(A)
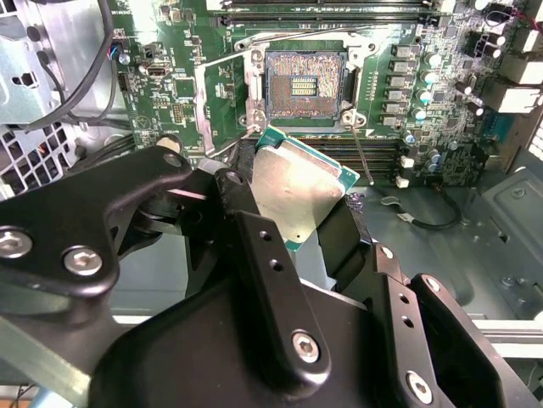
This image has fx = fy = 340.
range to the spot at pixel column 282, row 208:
15.0cm
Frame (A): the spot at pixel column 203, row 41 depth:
24.1cm
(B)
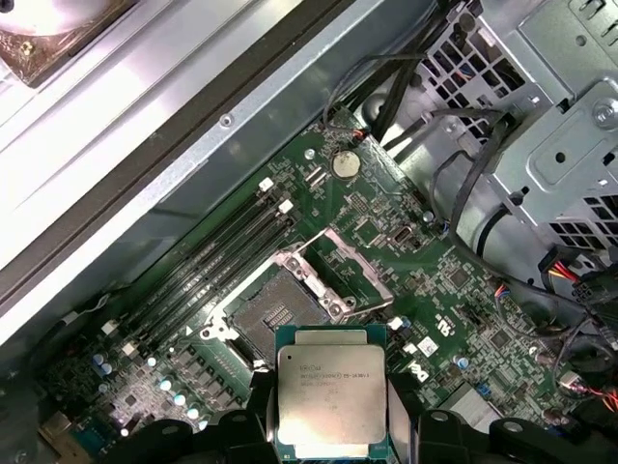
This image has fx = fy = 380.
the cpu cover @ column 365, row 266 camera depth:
28.1cm
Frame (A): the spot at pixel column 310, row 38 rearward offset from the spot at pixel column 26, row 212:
16.9cm
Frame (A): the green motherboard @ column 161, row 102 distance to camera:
26.8cm
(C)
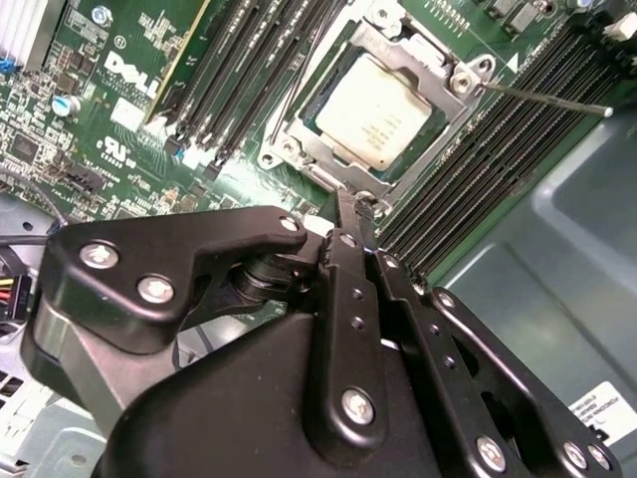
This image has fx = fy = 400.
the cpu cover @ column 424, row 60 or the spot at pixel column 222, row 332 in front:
The cpu cover @ column 424, row 60
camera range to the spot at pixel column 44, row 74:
18.0cm
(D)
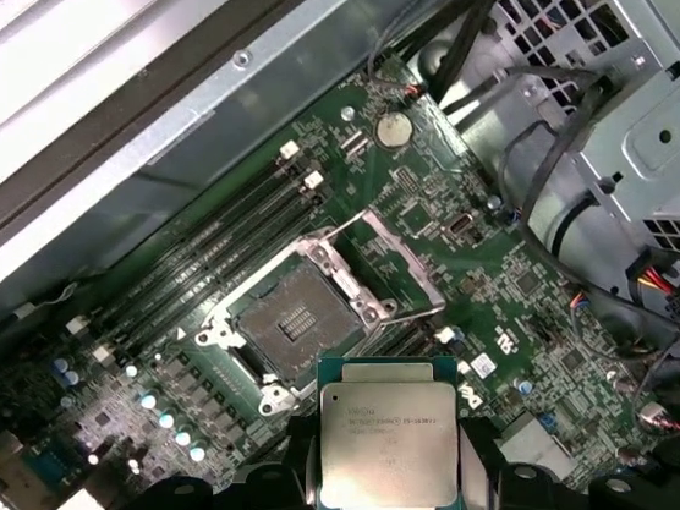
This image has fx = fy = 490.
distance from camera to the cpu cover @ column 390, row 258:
28.5cm
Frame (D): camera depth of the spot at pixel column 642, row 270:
25.8cm
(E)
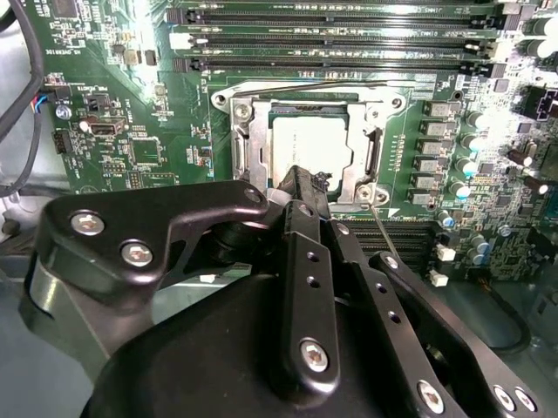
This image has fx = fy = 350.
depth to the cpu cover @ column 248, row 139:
18.7cm
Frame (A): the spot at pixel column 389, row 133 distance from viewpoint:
27.9cm
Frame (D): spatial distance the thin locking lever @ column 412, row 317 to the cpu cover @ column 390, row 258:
3.7cm
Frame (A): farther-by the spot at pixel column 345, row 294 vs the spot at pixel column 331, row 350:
3.9cm
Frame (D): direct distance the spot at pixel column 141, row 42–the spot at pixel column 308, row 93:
11.4cm
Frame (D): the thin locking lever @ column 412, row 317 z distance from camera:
28.6cm
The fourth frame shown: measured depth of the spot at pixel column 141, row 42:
28.7cm
